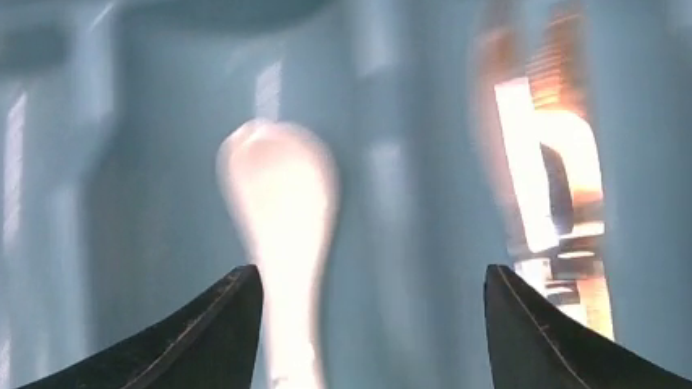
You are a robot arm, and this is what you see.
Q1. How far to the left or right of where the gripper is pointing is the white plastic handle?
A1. Looks like 4.6 cm to the left.

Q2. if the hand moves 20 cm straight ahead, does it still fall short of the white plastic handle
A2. nope

